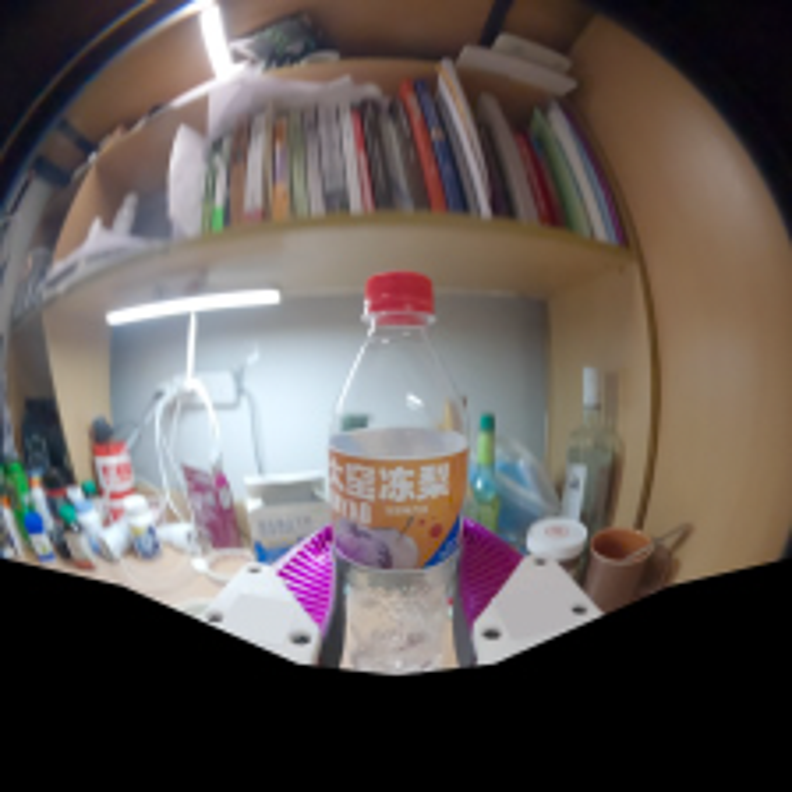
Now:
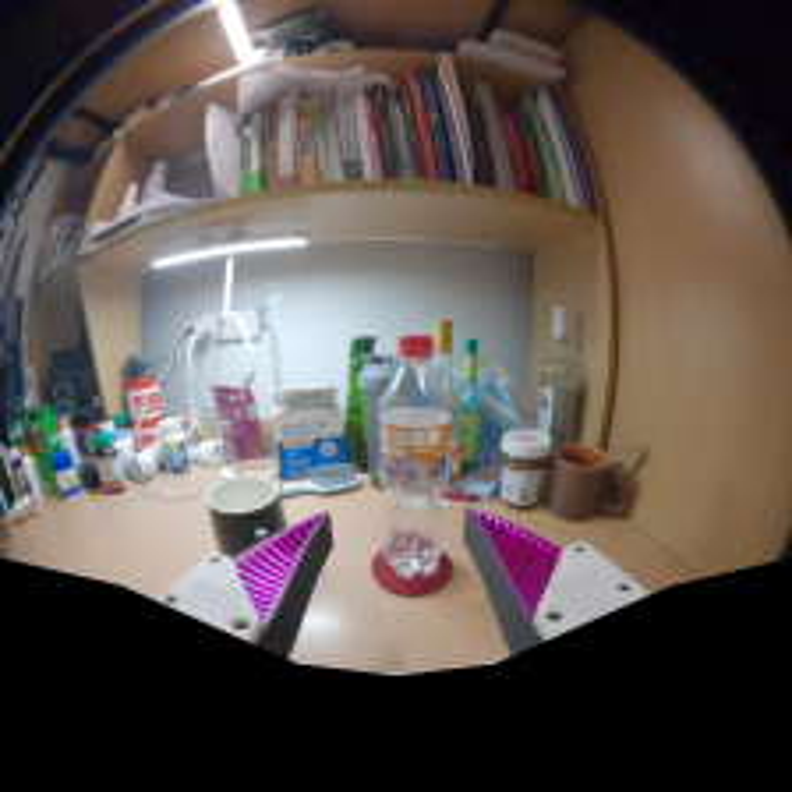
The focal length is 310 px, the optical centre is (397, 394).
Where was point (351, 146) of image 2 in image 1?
[336, 172]
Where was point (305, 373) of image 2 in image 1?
[289, 448]
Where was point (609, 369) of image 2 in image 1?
[649, 438]
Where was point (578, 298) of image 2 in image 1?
[608, 354]
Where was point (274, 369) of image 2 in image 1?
[254, 443]
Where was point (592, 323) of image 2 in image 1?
[627, 384]
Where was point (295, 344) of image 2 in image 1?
[276, 415]
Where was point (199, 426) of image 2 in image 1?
[172, 501]
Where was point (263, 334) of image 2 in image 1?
[240, 400]
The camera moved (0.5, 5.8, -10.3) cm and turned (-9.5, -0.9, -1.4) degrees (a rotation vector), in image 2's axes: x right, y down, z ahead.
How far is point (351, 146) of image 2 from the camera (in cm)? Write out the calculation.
Match in image 1: (336, 172)
Lens distortion: too large to triangulate
Depth: about 36.9 cm
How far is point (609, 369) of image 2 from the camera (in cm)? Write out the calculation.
Match in image 1: (649, 438)
Lens distortion: too large to triangulate
Depth: about 42.1 cm
